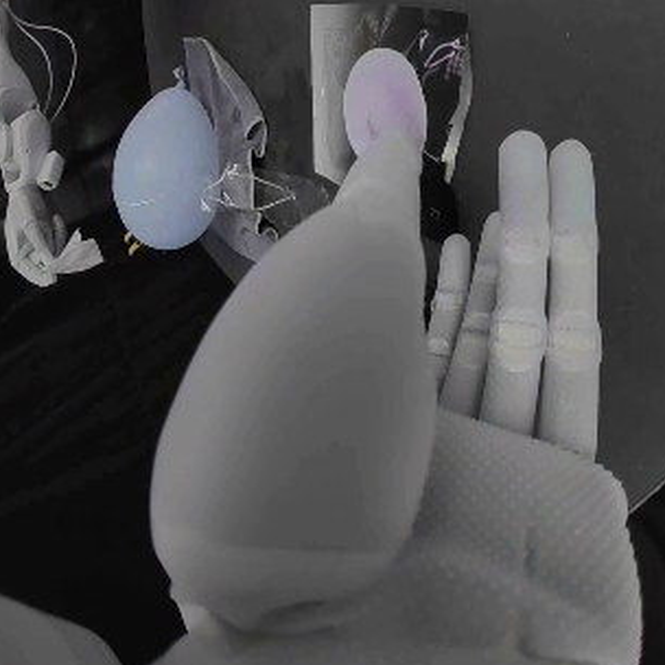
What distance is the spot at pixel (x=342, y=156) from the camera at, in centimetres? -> About 23.9 centimetres
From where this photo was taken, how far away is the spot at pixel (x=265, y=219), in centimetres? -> About 39.7 centimetres
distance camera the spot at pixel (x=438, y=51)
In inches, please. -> About 5.5 inches
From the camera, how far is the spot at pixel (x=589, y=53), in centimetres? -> About 8.3 centimetres
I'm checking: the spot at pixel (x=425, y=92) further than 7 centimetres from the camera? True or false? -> True
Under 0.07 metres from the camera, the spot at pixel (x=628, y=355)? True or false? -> False
